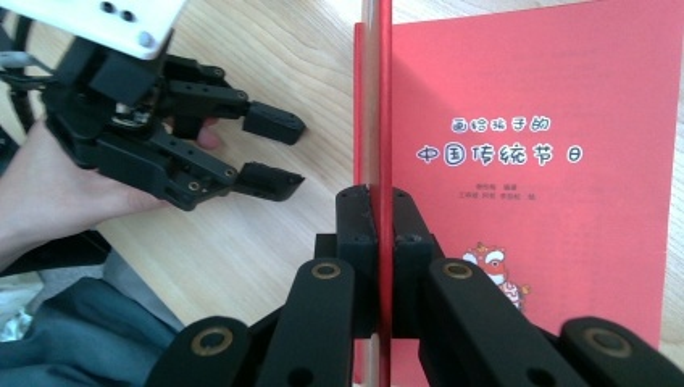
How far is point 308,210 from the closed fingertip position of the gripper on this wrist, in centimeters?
15.6

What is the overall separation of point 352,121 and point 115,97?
142 millimetres

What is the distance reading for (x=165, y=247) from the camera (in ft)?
1.021

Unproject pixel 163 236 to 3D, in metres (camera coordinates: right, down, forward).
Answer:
(-0.158, 0.038, 0.311)

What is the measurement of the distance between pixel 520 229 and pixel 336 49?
170mm

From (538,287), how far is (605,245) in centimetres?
4.2

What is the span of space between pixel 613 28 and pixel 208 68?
233mm

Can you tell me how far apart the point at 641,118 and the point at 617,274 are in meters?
0.084

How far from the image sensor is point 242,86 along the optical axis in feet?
0.901

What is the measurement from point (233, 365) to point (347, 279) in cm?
2.6

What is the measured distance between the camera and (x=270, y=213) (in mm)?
275

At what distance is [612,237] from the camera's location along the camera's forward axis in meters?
0.189

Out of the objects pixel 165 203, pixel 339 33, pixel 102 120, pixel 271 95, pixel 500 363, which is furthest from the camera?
pixel 271 95

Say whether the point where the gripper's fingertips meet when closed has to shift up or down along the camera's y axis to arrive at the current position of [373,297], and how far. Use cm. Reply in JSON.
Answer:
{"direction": "down", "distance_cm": 1.8}

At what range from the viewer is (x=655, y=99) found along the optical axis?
177 millimetres

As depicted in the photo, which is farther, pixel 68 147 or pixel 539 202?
pixel 539 202

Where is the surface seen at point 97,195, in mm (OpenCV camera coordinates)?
(-143, 2, 205)

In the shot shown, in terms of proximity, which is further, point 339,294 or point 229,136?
point 229,136

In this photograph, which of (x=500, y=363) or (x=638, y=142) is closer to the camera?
(x=500, y=363)

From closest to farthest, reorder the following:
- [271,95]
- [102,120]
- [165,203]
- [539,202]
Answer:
[102,120] → [539,202] → [165,203] → [271,95]

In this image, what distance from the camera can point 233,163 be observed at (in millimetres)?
283

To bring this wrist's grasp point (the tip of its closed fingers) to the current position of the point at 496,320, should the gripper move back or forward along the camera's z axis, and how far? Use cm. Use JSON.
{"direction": "back", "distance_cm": 5.4}

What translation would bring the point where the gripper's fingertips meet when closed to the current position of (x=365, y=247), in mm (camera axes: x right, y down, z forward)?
(-3, 6, -34)

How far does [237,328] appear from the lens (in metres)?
0.058

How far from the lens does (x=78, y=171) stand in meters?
0.196

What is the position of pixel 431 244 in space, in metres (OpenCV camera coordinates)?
(0.020, 0.011, 0.077)

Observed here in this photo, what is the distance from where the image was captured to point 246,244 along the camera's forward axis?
284 millimetres
